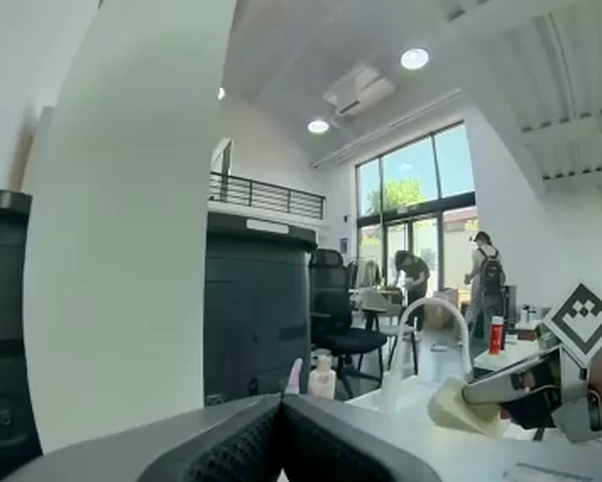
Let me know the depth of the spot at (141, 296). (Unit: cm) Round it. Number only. 25
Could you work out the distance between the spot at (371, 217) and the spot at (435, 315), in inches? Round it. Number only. 123
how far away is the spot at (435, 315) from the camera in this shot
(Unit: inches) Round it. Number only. 162
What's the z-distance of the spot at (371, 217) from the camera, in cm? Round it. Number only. 652
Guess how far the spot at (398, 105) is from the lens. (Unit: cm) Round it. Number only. 522
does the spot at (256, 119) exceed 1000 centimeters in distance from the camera No.
